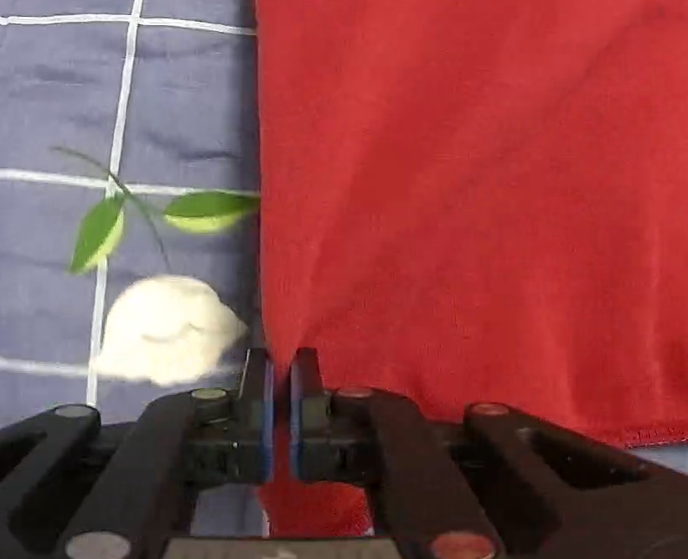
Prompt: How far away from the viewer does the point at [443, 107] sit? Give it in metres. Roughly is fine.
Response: Approximately 0.23 m.

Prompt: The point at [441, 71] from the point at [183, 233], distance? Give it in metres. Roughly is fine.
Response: Approximately 0.12 m.

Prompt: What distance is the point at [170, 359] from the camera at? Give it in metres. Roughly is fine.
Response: Approximately 0.22 m.

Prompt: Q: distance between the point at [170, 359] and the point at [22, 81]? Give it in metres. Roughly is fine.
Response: Approximately 0.13 m.

